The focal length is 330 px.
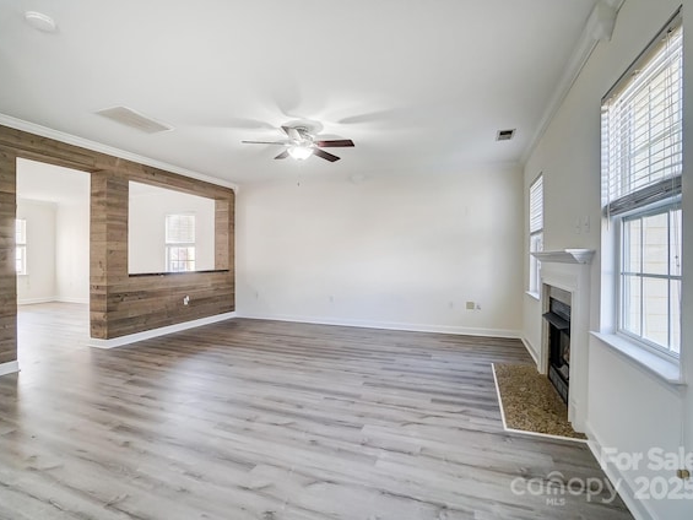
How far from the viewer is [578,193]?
2.55m

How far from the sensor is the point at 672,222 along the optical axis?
158cm

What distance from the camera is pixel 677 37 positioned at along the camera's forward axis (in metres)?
1.47

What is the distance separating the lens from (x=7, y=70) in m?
2.51

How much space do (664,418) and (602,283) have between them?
0.89m

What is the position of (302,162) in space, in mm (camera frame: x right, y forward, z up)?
(-720, 5304, 1567)

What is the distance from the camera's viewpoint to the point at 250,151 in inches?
180

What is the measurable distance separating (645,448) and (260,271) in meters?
6.08

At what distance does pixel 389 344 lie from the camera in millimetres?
4914

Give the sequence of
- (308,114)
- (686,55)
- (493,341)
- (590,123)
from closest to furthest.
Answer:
1. (686,55)
2. (590,123)
3. (308,114)
4. (493,341)

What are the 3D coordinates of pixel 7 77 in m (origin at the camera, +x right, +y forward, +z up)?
(-2.76, 2.61, 1.49)

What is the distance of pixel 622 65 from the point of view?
1898 millimetres

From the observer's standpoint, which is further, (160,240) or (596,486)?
(160,240)

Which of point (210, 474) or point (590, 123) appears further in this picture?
point (590, 123)

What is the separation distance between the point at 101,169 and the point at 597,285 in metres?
5.60

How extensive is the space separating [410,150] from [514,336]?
10.8ft

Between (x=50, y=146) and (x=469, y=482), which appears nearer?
(x=469, y=482)

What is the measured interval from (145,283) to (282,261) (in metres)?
2.45

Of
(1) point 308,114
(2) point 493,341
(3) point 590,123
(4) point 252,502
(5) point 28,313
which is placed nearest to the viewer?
(4) point 252,502

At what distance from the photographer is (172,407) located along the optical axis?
9.05ft

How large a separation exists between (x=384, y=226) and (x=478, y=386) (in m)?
3.29

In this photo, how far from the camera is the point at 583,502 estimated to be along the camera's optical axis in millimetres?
1768

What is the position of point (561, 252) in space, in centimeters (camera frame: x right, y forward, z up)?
(153, 244, 6)
